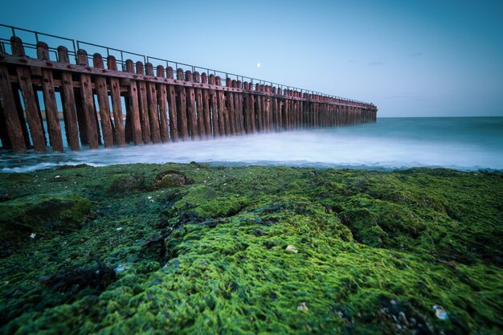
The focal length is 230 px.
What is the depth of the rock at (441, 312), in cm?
111.4
